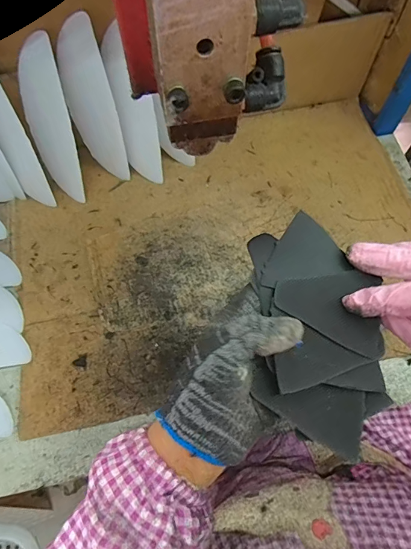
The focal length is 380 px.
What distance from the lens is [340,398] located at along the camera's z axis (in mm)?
248

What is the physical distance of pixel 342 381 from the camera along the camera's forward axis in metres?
0.250

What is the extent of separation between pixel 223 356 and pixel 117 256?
29.2 centimetres

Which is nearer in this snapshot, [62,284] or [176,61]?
[176,61]

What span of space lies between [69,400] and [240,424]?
0.249 meters

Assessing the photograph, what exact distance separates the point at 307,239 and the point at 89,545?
24.9cm

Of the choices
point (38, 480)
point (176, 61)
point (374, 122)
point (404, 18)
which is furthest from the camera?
point (374, 122)

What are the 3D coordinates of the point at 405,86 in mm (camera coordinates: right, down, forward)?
(259, -242, 491)

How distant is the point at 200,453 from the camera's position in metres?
0.243

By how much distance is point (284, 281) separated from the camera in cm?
27.1

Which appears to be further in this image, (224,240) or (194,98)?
(224,240)

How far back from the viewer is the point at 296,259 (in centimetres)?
27.6

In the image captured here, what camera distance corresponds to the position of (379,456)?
41.2 centimetres

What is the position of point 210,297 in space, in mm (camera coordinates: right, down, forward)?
(6, 28, 460)

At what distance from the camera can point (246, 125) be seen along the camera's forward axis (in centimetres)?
57.3

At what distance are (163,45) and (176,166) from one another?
0.420 metres

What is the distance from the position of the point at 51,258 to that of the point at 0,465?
0.800 ft

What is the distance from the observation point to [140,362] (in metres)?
0.436

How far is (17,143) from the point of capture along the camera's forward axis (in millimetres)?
471

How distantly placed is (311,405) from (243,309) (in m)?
0.076

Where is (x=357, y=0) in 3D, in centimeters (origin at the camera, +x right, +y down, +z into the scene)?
(19.1, -34.3, 47.6)

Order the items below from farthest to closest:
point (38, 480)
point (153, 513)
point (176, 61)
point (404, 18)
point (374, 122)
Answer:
1. point (374, 122)
2. point (404, 18)
3. point (38, 480)
4. point (153, 513)
5. point (176, 61)
